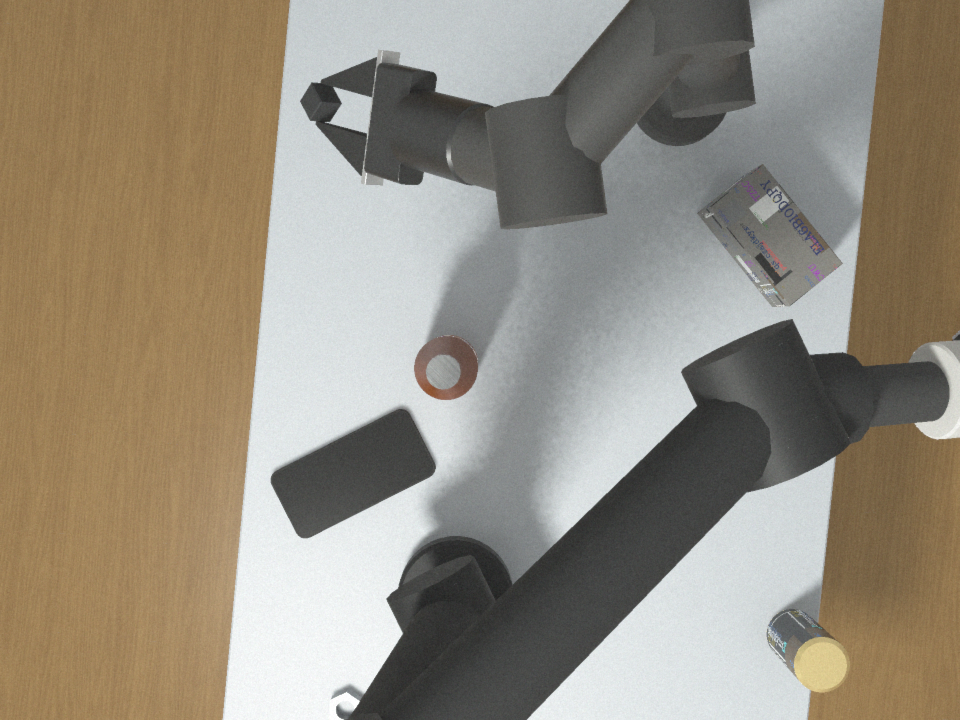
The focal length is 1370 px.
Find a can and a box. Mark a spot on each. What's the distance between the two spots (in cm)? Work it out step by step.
Can: pixel (808, 650), depth ≈ 129.2 cm
Box: pixel (769, 238), depth ≈ 133.2 cm
Difference across the image ≈ 39.5 cm
Depth difference = 133.2 - 129.2 = 4.0 cm
Total distance = √(difference across the image² + depth difference²) = √(39.5² + 4.0²) = 39.7 cm
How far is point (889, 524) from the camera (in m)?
2.119
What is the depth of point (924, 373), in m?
1.038
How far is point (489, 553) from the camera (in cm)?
139.2
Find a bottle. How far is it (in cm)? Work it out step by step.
Location: (446, 367)
Edge pixels: (446, 335), (446, 399)
Span in the image = 399 - 335 = 64 px
Actual span ≈ 6.0 cm
Distance from the camera = focal length × actual span / span in the image = 1370 × 6.0 / 64 = 128.4 cm
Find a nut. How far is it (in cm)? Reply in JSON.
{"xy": [339, 698], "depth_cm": 141.2}
